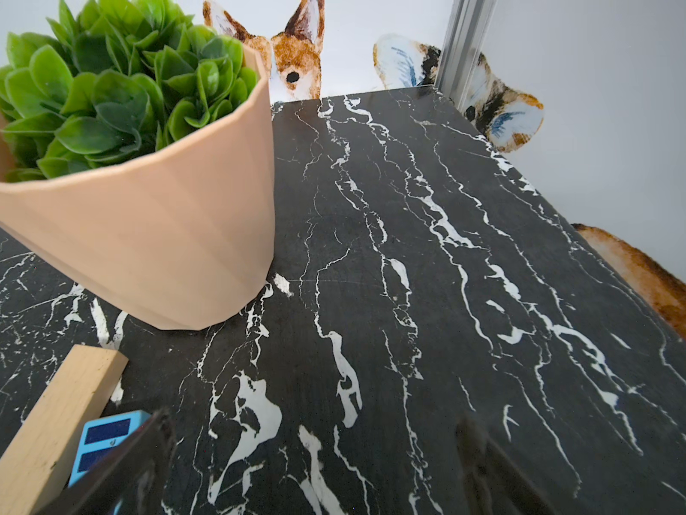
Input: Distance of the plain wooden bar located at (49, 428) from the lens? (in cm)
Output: 13.1
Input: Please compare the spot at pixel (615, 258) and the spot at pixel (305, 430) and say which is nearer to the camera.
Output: spot at pixel (305, 430)
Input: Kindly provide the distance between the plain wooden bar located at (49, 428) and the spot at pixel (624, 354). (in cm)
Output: 31.9
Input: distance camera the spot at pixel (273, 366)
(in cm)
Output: 17.0
